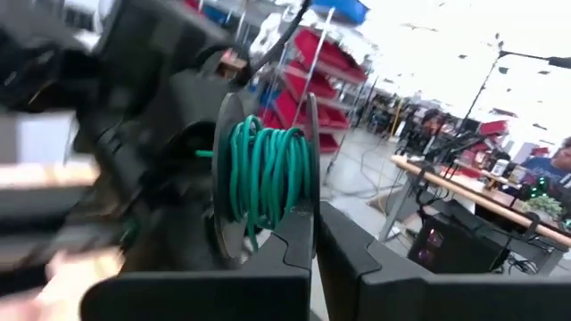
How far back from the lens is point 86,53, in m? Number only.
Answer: 0.192
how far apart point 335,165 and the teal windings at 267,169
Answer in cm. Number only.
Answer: 410.8
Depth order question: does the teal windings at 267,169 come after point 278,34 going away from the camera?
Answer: no
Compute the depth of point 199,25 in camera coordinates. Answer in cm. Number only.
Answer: 18.8
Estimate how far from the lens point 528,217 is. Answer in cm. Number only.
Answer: 162.1
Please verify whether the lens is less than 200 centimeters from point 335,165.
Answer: no
